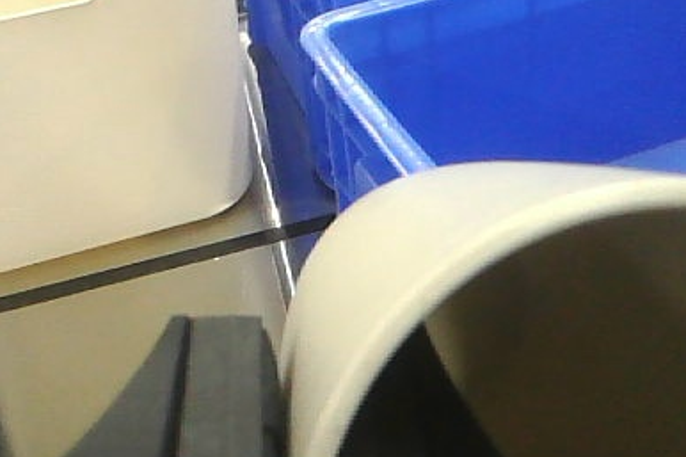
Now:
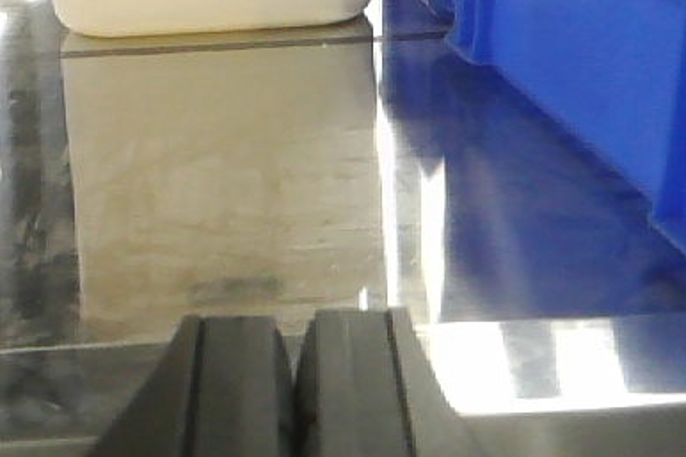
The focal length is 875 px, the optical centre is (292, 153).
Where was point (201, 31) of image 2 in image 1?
[90, 248]
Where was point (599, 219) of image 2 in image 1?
out of view
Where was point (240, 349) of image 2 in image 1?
on the gripper
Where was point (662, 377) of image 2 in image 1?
out of view
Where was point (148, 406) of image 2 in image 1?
on the gripper
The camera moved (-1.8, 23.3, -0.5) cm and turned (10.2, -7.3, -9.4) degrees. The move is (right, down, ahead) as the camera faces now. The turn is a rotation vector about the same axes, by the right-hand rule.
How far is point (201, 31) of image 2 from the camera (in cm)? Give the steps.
In image 1: (90, 248)
Lens distortion: small
Corrected for the turn = (90, 248) rotated by (-10.2, 7.3, 9.4) degrees = (174, 380)
Shift in y = 380 - 31 = 349 px
Pixels from centre = 380 - 153 = 227 px
Depth = (focal length * move down - pixels from centre * move ahead) / shift = (875 * 23.3 - 227 * (-0.5)) / 349 = (20387.5 - (-113.5)) / 349 = 20501 / 349 = 58.7 cm
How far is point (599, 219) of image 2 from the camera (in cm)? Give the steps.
In image 1: out of view, so can't triangulate
Estimated depth ≈ 32.5 cm
